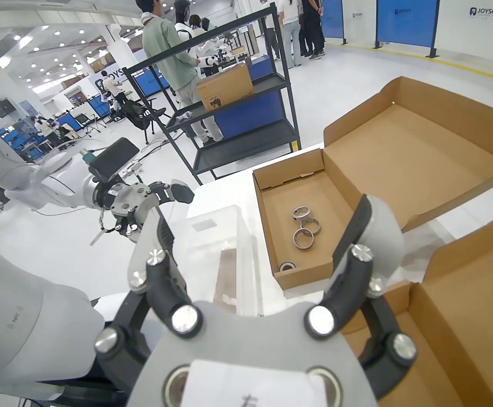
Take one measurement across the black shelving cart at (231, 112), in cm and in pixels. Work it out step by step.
True size ~ 75.0 cm
Edges: (198, 36), (251, 156)
Size in the image = sqrt((251 - 198)**2 + (156 - 36)**2) = 131 px
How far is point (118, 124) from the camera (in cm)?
489.5
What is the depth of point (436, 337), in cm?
22.5
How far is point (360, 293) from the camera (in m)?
0.068
